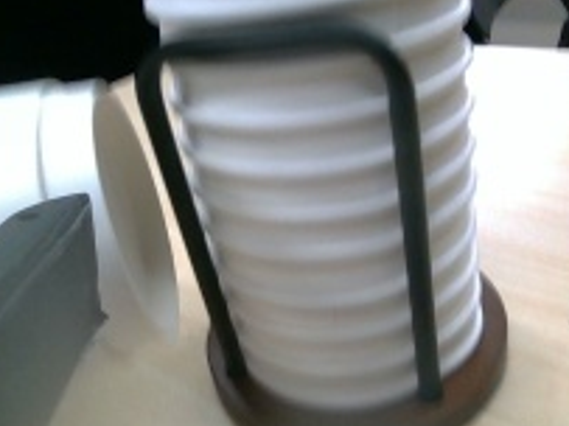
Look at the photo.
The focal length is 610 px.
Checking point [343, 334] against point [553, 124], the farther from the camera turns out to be point [553, 124].
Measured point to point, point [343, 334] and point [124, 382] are 0.101 m apart.
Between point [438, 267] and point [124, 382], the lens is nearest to point [438, 267].
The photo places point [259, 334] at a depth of 0.185 m.
